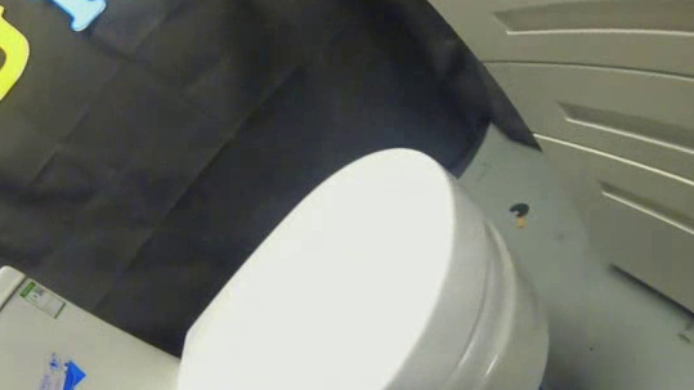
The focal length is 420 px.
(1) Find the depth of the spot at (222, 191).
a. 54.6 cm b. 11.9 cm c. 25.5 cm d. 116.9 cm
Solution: d.
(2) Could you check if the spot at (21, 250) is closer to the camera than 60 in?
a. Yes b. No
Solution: a.
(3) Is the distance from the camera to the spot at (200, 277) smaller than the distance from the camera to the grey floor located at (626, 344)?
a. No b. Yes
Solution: a.
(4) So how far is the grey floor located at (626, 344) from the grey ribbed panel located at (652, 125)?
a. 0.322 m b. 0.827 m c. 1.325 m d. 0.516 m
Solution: d.
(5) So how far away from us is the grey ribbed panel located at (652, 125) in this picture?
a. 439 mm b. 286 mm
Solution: b.
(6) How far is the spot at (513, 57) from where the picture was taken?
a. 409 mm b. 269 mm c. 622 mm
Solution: a.
